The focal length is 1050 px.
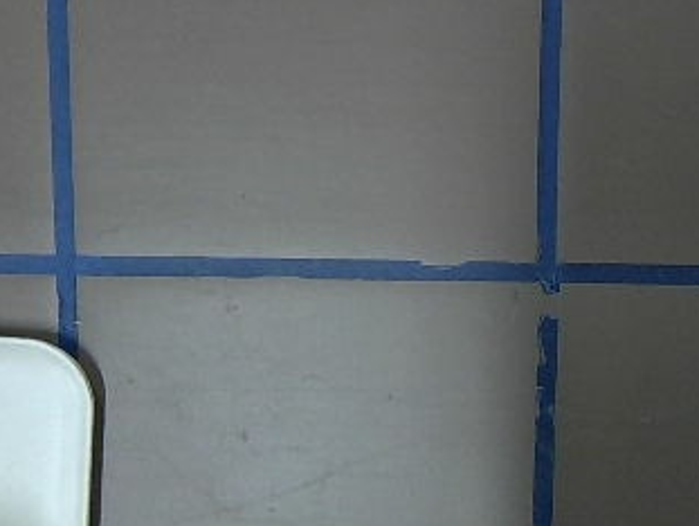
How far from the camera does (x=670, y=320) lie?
0.51 metres

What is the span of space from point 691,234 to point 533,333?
9.1 centimetres

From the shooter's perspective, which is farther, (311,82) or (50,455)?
(50,455)

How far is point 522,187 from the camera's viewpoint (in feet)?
1.66

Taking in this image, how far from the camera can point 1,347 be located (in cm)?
54.0

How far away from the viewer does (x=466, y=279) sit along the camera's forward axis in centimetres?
51.6

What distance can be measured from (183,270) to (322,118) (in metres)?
0.10

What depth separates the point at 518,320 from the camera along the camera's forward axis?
516 millimetres

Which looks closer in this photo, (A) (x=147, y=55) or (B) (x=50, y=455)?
(A) (x=147, y=55)

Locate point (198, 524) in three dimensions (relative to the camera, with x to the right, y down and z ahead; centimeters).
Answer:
(-7.7, 13.4, 54.8)

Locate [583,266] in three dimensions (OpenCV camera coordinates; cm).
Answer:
(11.5, 0.2, 50.9)

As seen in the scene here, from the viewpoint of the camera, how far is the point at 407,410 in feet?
1.74

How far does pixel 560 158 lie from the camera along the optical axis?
0.50 meters

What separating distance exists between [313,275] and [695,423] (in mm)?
205

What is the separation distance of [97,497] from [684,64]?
364 millimetres

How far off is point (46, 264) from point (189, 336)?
0.258 feet

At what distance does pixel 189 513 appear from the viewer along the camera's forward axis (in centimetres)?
54.8

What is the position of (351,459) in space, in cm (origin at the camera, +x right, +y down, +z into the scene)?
(0.1, 10.0, 53.5)

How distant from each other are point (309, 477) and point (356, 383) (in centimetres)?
5.5

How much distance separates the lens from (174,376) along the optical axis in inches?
21.15
